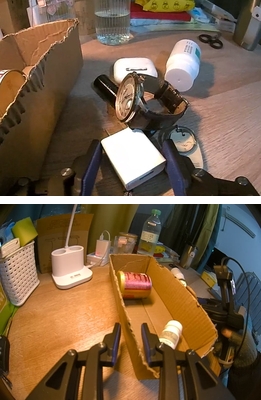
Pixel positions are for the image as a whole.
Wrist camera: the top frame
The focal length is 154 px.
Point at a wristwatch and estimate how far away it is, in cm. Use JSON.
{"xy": [134, 98], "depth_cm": 11.1}
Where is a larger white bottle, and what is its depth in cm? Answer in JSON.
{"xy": [183, 63], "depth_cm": 16.1}
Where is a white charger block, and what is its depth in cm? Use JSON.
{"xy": [134, 158], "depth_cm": 10.3}
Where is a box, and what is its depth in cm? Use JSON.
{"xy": [34, 88], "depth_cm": 9.4}
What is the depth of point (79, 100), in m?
0.169
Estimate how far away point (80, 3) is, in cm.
22.3
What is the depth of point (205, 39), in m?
0.299
